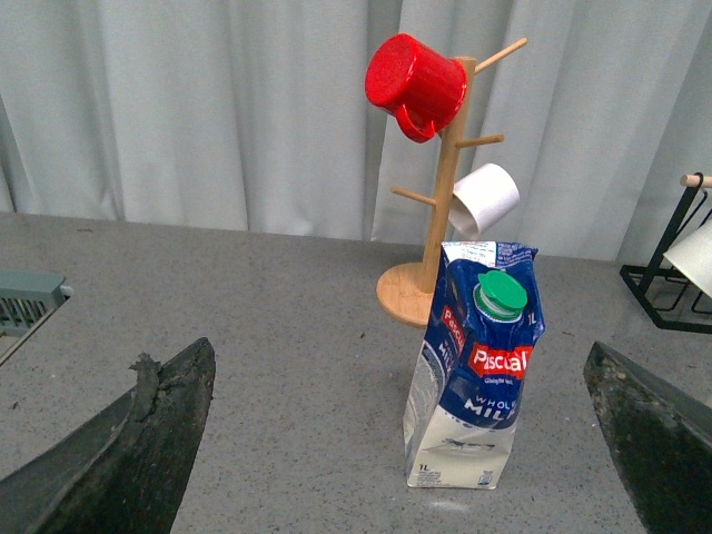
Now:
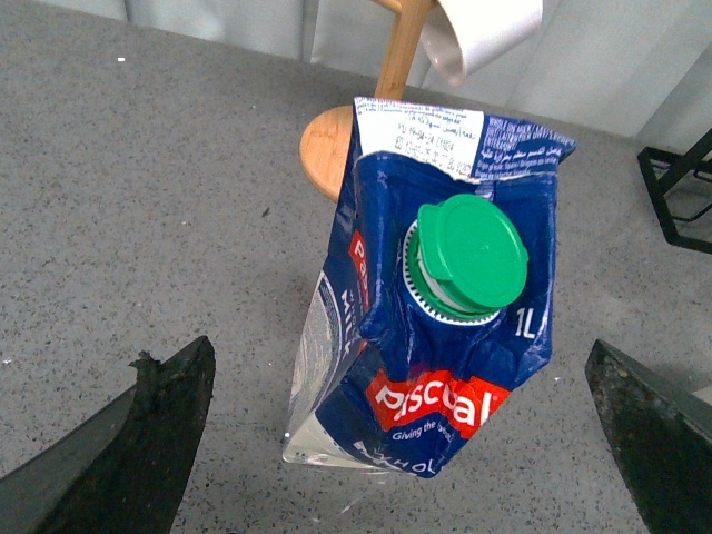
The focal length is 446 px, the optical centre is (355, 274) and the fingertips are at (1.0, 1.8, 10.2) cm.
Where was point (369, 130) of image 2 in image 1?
[450, 252]
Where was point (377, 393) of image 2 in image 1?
[474, 357]
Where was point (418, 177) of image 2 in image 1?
[473, 267]
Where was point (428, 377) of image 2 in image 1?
[496, 353]
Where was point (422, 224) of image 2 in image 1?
[480, 279]
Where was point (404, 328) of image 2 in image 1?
[481, 325]
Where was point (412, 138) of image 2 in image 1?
[468, 253]
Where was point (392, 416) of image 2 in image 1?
[483, 367]
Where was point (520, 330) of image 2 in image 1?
[530, 322]
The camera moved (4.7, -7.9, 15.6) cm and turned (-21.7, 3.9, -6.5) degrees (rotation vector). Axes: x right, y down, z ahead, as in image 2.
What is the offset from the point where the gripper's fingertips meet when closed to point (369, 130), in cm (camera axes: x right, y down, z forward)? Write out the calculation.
Match in image 1: (450, 252)
Lens distortion: small
Without the rotation = (450, 252) rotated by (21.7, -3.9, 6.5) degrees = (438, 83)
Parallax in x = 438 - 369 = 69 px
Pixels from centre = 438 - 355 = 83 px
Depth = (focal length * move right - pixels from centre * move ahead) / parallax = (446 * 4.7 - 83 * 15.6) / 69 = (2096.2 - 1294.8) / 69 = 801.4 / 69 = 11.6 cm
Right of the camera = (x - centre x) * depth / focal length = (369 - 355) * 11.6 / 446 = 0.4 cm
Down from the camera = (y - centre y) * depth / focal length = (130 - 274) * 11.6 / 446 = -3.7 cm
From the fingertips = (right, down, depth) - fingertips = (0.4, -3.7, 11.6) - (1.0, 1.8, 10.2) = (-0.6, -5.5, 1.4) cm
Would the fingertips close on that exact spot? no
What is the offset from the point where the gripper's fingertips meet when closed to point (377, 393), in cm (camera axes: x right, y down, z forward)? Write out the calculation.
Match in image 1: (474, 357)
Lens distortion: small
Without the rotation = (474, 357) rotated by (21.7, -3.9, 6.5) degrees = (441, 197)
Parallax in y = 197 - 393 = -196 px
Pixels from centre = 197 - 274 = -77 px
Depth = (focal length * move down - pixels from centre * move ahead) / parallax = (446 * (-7.9) - (-77) * 15.6) / (-196) = (-3523.4 - (-1201.2)) / (-196) = -2322.2 / (-196) = 11.8 cm
Right of the camera = (x - centre x) * depth / focal length = (377 - 355) * 11.8 / 446 = 0.6 cm
Down from the camera = (y - centre y) * depth / focal length = (393 - 274) * 11.8 / 446 = 3.1 cm
From the fingertips = (right, down, depth) - fingertips = (0.6, 3.1, 11.8) - (1.0, 1.8, 10.2) = (-0.4, 1.3, 1.6) cm
Would the fingertips close on that exact spot? no
